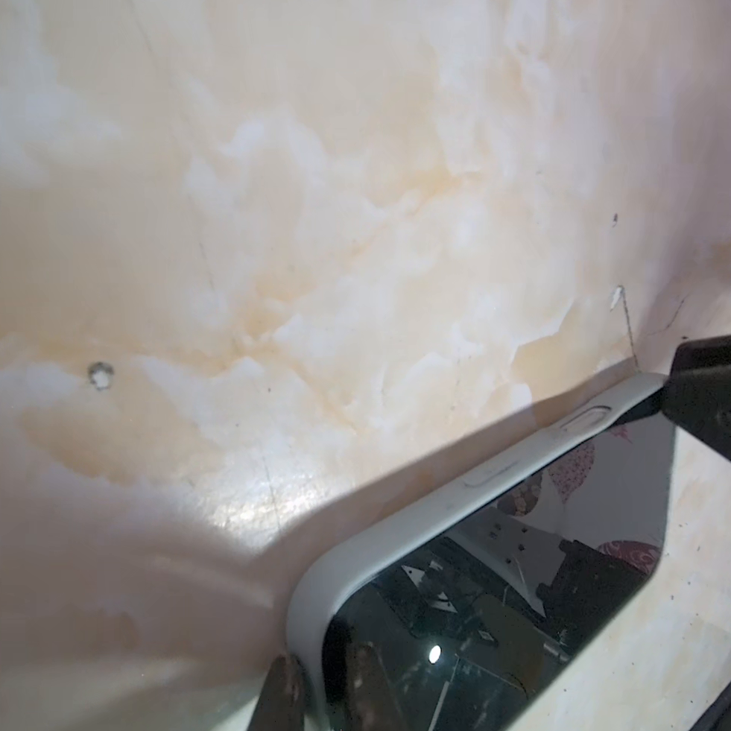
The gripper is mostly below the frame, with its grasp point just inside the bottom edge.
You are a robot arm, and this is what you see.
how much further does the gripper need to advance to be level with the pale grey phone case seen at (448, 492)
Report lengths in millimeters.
32
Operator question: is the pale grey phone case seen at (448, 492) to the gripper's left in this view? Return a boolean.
false
